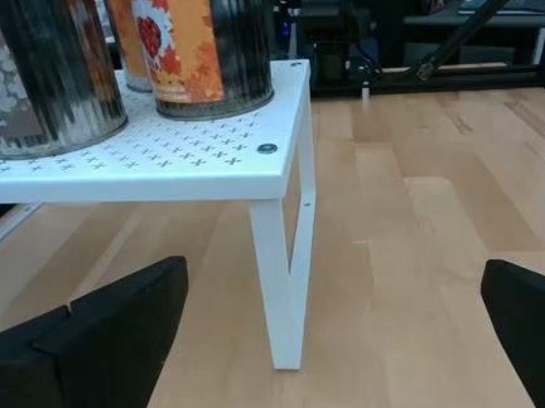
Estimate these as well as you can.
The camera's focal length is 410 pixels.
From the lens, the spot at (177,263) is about 10.3 cm away.
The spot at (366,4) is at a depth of 100.5 cm.
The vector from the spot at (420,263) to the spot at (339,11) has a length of 44.6 cm.
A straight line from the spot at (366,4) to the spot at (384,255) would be 87.7 cm long.
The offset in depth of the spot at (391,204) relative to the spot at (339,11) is -21.4 cm.
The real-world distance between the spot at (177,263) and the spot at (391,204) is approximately 32.4 cm.
